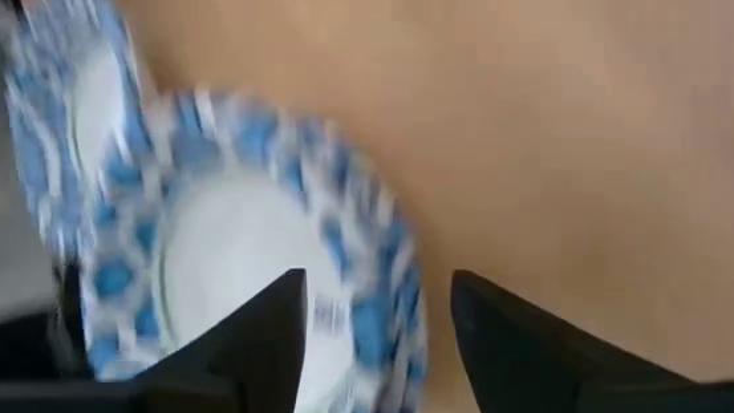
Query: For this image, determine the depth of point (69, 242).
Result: 0.302 meters
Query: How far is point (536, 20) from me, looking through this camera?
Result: 0.175 meters
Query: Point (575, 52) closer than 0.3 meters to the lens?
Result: Yes
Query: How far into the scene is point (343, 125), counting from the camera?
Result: 0.224 meters
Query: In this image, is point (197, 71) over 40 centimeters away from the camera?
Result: No
